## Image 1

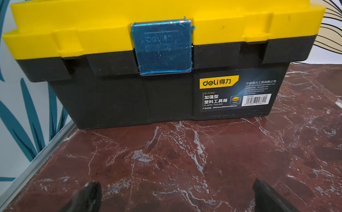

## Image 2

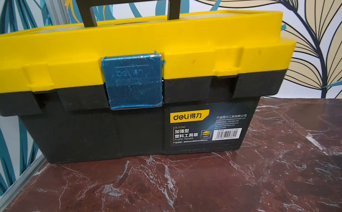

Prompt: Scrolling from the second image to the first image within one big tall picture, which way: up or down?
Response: down

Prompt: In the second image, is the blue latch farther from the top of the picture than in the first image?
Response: yes

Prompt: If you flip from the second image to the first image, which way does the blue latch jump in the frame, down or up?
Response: up

